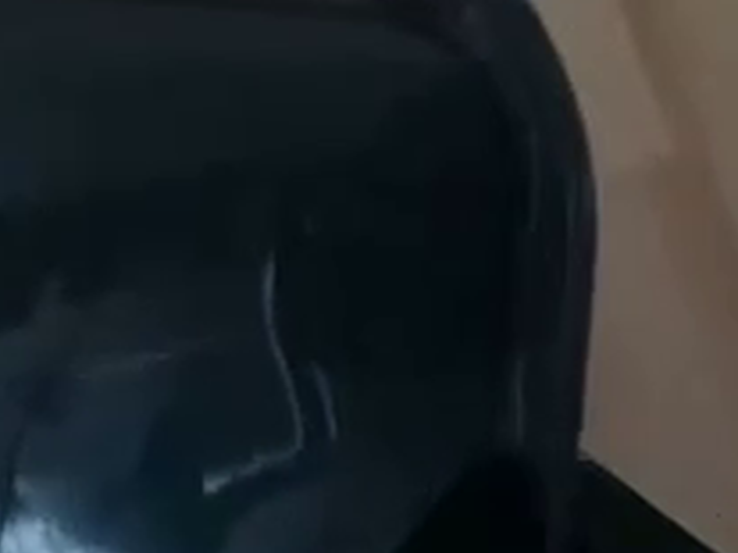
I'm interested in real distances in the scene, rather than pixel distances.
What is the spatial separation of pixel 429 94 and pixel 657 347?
12.3 centimetres

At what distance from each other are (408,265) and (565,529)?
2.18 inches

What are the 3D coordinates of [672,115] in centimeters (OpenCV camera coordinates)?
(6.7, -3.5, 25.1)

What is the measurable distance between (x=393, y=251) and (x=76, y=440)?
0.045 meters

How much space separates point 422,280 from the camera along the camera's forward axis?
5.40 inches

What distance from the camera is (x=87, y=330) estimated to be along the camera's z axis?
0.471 ft

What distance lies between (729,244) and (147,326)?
0.473ft

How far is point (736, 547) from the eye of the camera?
22.9 cm

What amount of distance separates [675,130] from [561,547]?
0.593 feet

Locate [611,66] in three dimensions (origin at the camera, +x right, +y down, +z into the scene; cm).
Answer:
(5.4, -4.7, 25.6)

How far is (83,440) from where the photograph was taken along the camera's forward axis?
143 mm

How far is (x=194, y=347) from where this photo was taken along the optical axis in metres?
0.142

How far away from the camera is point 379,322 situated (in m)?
0.138

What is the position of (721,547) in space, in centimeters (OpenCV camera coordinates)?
(7.2, 5.5, 22.9)

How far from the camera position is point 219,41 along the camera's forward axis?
141 millimetres

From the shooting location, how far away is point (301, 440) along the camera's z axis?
139mm

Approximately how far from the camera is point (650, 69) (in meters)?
0.254
